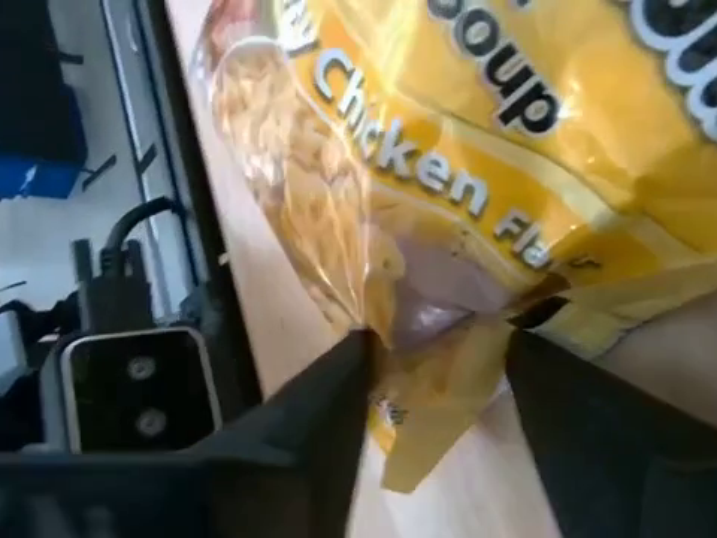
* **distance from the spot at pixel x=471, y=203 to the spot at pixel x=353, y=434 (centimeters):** 4.0
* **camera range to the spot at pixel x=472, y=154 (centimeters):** 7.5
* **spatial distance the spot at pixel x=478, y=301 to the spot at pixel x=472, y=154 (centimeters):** 2.7
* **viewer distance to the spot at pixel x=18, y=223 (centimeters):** 264.5
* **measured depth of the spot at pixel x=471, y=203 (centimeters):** 7.8
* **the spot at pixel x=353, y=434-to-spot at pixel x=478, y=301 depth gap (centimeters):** 2.0
